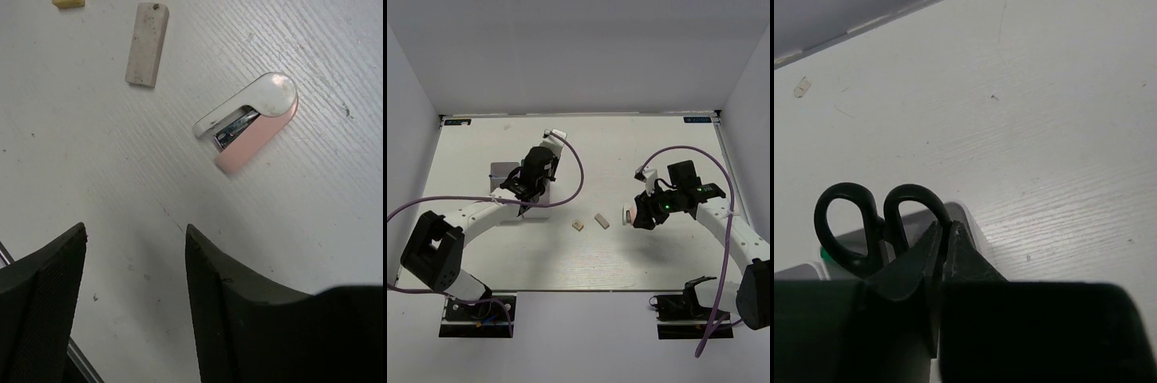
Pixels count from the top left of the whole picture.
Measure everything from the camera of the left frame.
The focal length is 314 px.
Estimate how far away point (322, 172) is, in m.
0.209
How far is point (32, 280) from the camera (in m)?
0.083
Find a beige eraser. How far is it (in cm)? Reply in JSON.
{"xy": [148, 33], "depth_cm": 21.8}
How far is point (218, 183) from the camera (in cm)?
23.1
